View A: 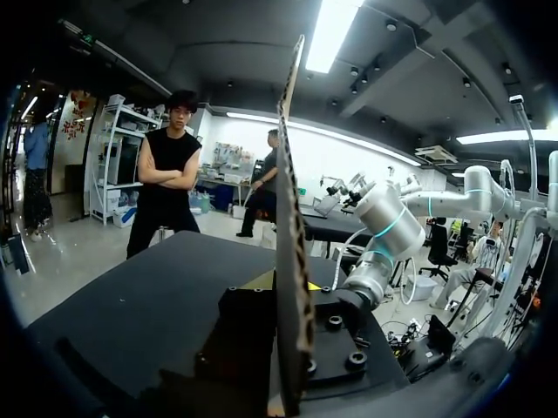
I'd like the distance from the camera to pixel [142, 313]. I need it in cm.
23 cm
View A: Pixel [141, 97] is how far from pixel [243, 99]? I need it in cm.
275 cm
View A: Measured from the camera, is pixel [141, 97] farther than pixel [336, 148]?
no
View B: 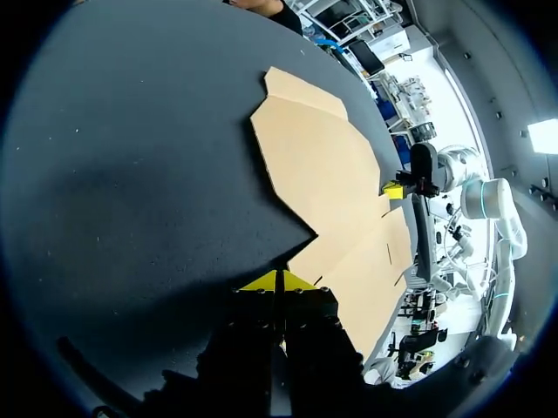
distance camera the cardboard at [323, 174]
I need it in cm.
18 cm
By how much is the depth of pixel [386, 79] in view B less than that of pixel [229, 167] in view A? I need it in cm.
174 cm
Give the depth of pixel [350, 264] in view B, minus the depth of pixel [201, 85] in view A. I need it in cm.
-374 cm
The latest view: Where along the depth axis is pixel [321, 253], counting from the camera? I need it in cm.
15 cm
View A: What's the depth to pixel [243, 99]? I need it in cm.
419 cm
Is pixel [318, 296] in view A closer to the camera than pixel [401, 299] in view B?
yes
